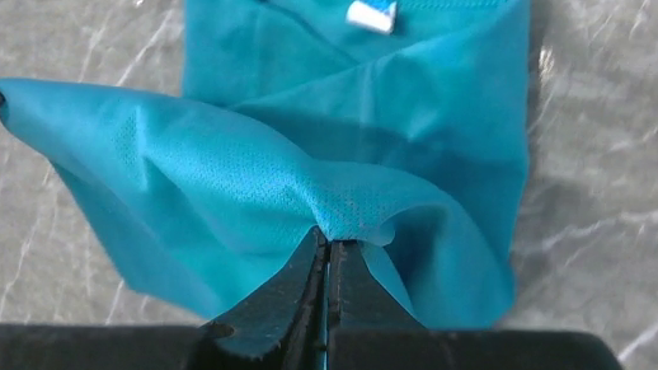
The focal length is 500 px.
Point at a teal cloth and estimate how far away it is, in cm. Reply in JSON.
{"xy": [311, 120], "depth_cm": 28.2}
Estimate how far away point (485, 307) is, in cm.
22.9
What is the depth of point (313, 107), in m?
0.28
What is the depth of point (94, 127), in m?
0.20
